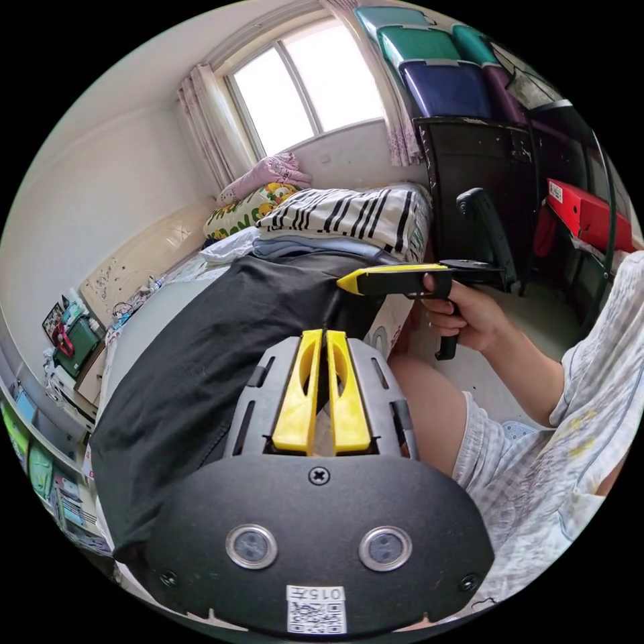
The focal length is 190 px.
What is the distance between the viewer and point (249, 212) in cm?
126.5

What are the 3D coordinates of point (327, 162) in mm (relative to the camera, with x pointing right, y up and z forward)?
(31, 1533, 1337)

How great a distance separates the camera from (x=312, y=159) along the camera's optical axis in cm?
134.9

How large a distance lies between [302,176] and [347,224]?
1593mm

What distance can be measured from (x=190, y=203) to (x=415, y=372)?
3.078 meters

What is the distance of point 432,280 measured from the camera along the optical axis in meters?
0.149

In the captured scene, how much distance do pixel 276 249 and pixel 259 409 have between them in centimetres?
46.5

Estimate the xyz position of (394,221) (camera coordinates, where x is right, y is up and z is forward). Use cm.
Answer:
(16.0, 24.3, 37.1)

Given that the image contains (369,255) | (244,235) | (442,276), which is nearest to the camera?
(442,276)

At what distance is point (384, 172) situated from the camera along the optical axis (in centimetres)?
120.5

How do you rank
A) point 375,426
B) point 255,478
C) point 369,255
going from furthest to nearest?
point 369,255
point 375,426
point 255,478

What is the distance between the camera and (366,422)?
67 millimetres

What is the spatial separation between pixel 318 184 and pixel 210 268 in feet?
4.865

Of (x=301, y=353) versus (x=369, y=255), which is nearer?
(x=301, y=353)

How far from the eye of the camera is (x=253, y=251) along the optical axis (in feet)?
1.626

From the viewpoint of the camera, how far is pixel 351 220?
375 millimetres

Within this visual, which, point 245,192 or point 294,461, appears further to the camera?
point 245,192

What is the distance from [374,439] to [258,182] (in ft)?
5.918

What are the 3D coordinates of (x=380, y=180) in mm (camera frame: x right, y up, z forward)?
(489, 1262, 1279)

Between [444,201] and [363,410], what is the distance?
113.2 cm

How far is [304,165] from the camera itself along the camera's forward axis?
141.7 cm

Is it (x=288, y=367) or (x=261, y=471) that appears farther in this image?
(x=288, y=367)

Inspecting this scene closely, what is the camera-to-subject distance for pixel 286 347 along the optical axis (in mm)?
103
